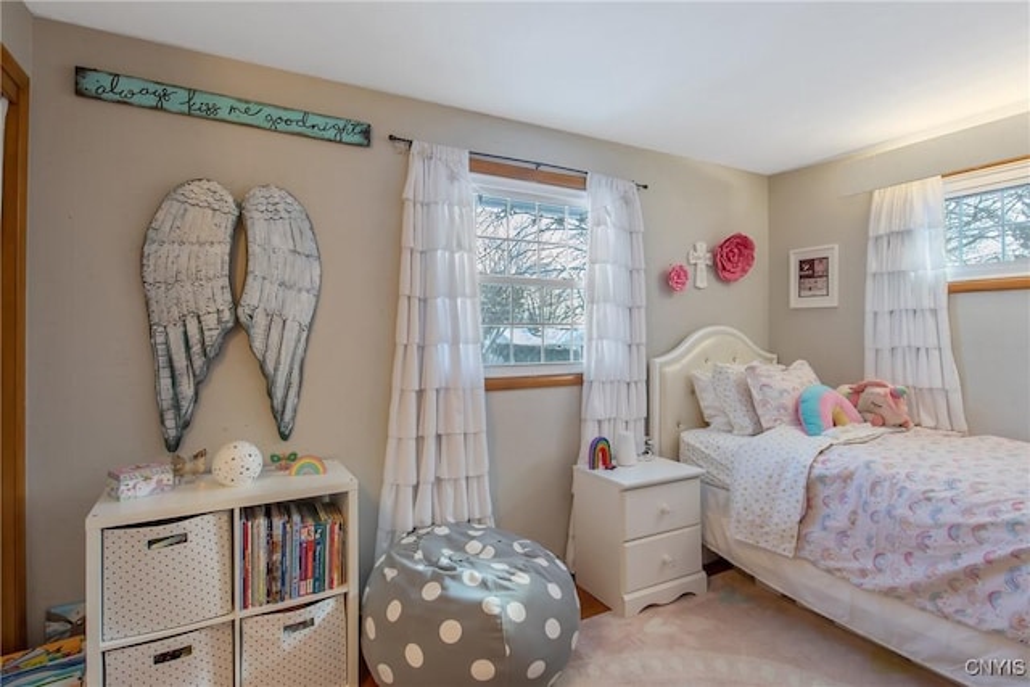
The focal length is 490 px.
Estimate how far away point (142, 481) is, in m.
1.565
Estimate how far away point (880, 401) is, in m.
2.576
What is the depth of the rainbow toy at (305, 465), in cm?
184.5
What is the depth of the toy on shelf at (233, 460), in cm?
166.7
